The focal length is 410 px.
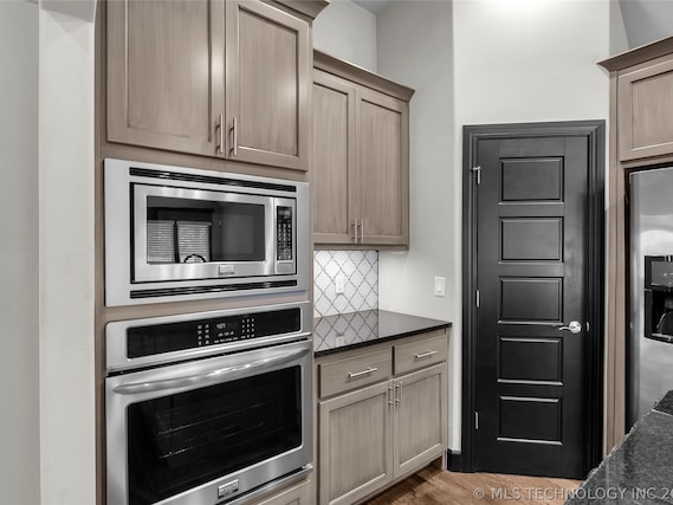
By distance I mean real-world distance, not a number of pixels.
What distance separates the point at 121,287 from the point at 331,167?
143 centimetres

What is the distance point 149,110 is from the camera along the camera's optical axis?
1.44 meters

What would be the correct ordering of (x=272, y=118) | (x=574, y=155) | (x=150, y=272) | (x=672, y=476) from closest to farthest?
1. (x=672, y=476)
2. (x=150, y=272)
3. (x=272, y=118)
4. (x=574, y=155)

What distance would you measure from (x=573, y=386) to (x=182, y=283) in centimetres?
239

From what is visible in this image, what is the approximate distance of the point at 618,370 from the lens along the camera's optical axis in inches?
87.4

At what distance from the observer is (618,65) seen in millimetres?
2189

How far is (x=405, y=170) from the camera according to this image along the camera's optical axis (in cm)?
292

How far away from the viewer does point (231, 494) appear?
5.37 ft

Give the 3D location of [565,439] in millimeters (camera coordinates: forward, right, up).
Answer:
(2594, 1408, -1149)

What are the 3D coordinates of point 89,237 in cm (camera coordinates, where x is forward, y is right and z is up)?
(129, -79, 5)

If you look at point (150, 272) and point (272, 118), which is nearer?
point (150, 272)

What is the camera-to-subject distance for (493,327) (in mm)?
2676

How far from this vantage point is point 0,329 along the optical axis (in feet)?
4.98

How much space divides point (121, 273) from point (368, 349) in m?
1.30

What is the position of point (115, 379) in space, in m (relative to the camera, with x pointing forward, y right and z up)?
(1.35, -0.74, -0.42)

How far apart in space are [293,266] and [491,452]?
1.89 m

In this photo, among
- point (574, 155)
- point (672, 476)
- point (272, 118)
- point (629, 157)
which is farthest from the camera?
point (574, 155)

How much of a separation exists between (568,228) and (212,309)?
84.9 inches

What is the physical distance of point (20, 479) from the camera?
1561 millimetres

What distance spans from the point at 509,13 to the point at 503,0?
0.30 ft

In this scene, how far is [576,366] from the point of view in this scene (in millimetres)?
2578

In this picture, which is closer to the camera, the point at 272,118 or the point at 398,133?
the point at 272,118

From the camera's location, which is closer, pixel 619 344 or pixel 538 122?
pixel 619 344
